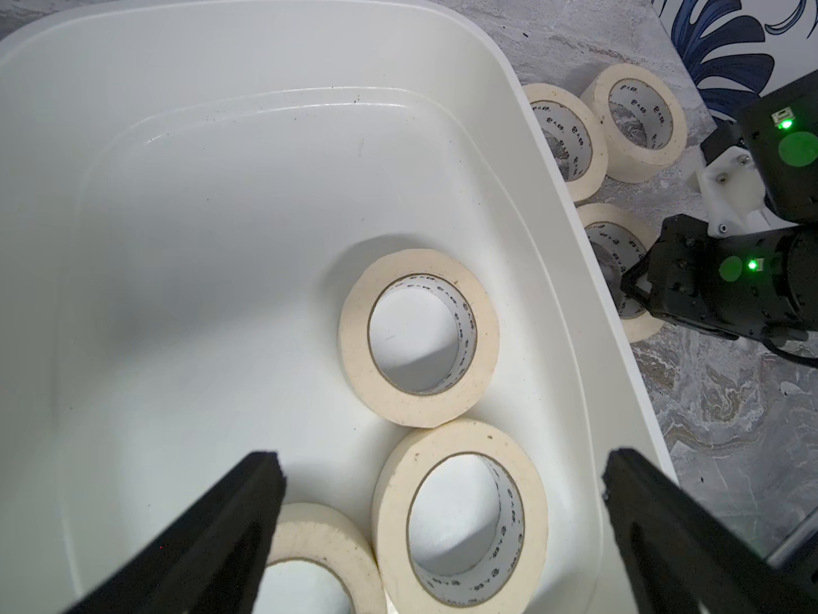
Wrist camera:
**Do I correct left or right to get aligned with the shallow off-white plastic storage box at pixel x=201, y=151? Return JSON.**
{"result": "left"}

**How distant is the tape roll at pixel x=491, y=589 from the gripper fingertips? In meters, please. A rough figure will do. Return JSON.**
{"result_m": 0.21}

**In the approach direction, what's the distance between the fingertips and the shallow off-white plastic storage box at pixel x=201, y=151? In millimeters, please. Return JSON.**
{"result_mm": 237}

